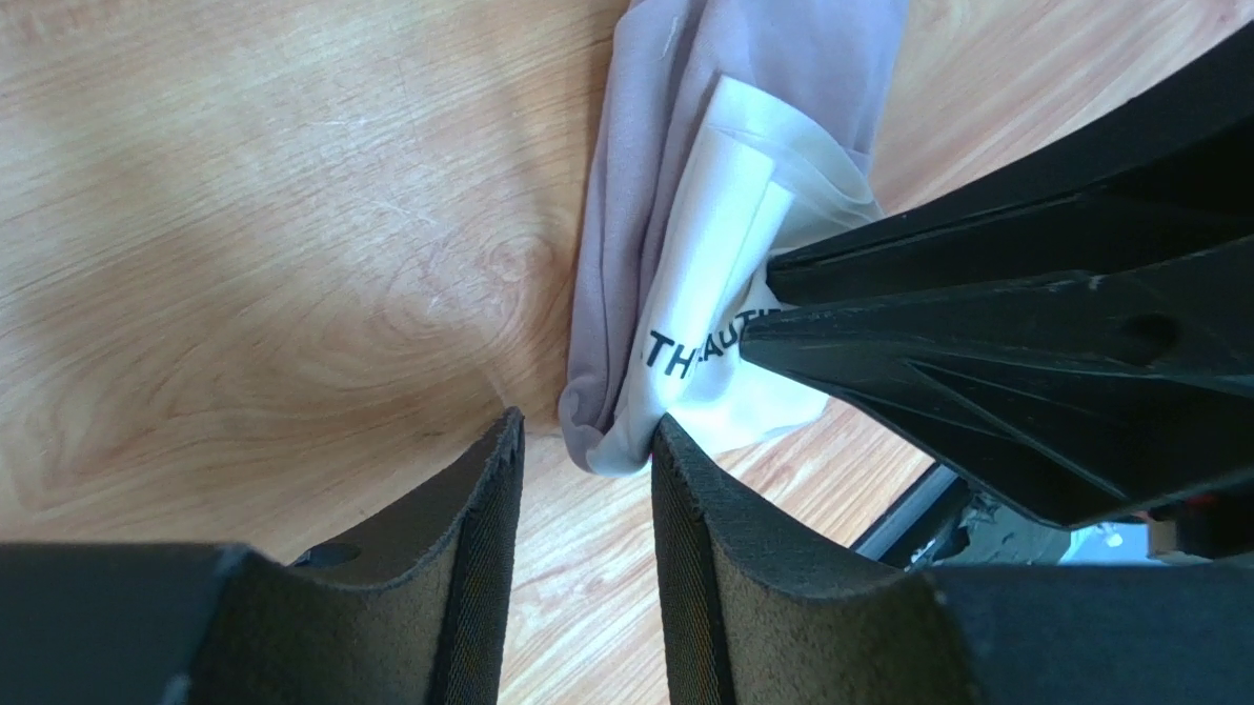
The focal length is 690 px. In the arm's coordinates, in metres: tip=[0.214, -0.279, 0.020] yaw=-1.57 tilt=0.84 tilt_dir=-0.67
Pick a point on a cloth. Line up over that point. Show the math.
Cloth: at (784, 22)
Going straight down, the gripper lands at: (587, 428)
Offset right in the image ~ 0.060 m
Offset up in the image ~ 0.090 m
Image right, in the arm's axes = (cos(yaw), sin(yaw)) = (cos(-1.57), sin(-1.57)) = (0.001, -1.000)
Image up, in the arm's axes = (-sin(yaw), cos(yaw)) = (1.000, 0.001)
Move = offset right * image right + offset up * image up = 0.060 * (0.001, -1.000) + 0.090 * (1.000, 0.001) = (0.090, -0.060) m
New position = tip + move = (0.214, -0.279) + (0.090, -0.060) = (0.304, -0.339) m
Distance to move = sqrt(0.090**2 + (-0.060)**2) = 0.108 m
Lined up before moving (within 0.02 m)? 0.108 >= 0.02, so no
